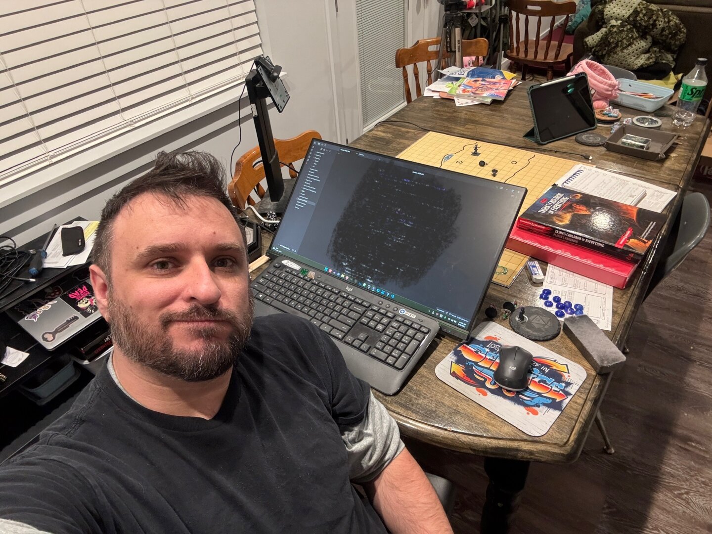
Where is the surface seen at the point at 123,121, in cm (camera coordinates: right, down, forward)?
(-102, -64, 194)

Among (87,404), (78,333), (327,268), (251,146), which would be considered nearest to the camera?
(87,404)

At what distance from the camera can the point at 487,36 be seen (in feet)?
11.4

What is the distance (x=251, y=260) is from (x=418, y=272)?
533 millimetres

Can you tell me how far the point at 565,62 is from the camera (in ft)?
11.0

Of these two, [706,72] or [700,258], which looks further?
[706,72]

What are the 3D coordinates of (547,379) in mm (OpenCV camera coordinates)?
(378, 223, 876)

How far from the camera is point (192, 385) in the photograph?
2.34ft

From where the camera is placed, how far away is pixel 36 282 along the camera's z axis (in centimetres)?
140

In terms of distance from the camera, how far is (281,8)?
7.87ft

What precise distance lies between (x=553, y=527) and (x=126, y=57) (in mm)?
2424

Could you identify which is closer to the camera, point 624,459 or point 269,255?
point 269,255

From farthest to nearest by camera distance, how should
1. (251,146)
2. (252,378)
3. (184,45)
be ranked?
(251,146) → (184,45) → (252,378)

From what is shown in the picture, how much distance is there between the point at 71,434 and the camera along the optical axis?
0.64 metres

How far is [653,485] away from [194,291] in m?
1.66

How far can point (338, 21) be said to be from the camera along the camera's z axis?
2.76 m

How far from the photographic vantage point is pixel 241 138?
2502 mm

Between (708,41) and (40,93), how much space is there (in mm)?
3613

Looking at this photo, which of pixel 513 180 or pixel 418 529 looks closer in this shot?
pixel 418 529

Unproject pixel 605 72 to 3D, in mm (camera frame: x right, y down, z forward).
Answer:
(1068, -831, 1895)

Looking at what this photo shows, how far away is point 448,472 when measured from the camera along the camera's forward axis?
1.60 meters

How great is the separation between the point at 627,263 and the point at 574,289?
0.13m

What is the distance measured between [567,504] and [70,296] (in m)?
1.80
